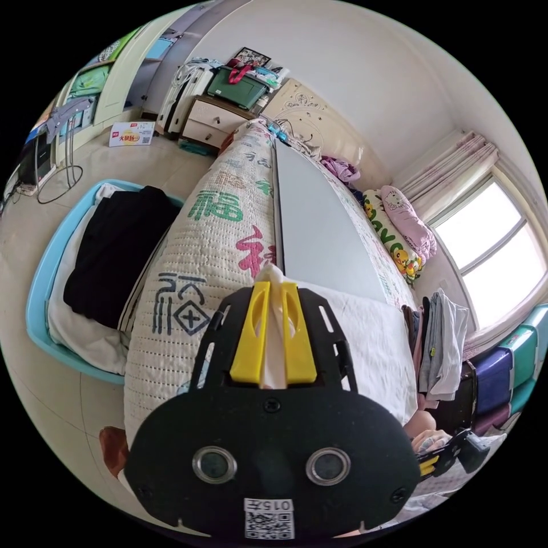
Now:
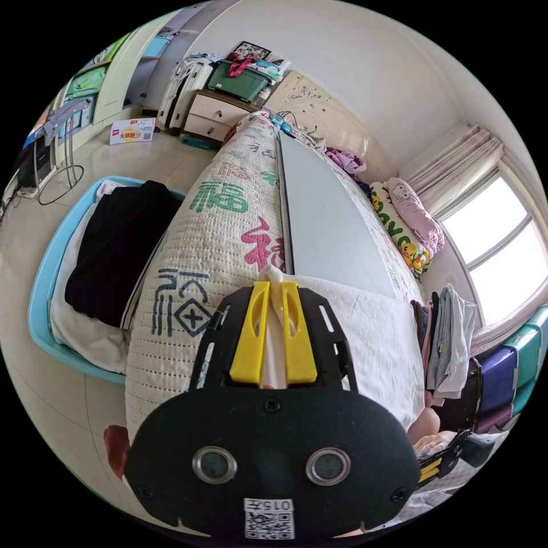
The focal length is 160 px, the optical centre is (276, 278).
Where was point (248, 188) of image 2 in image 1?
[243, 197]
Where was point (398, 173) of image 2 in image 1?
[391, 181]
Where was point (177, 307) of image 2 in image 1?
[176, 308]
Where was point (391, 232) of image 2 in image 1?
[383, 239]
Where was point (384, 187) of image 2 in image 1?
[377, 195]
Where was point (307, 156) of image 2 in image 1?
[302, 165]
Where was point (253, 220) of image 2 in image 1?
[247, 228]
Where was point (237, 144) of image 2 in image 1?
[233, 152]
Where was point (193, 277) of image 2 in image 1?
[191, 281]
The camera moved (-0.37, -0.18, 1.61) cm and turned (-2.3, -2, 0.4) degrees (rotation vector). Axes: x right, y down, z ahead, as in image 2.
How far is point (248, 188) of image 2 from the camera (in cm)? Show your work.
Same point in image 1: (243, 197)
Lens distortion: too large to triangulate
Depth ≈ 29.9 cm
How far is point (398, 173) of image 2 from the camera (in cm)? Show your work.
Same point in image 1: (391, 181)
Lens distortion: too large to triangulate
Depth ≈ 162.5 cm
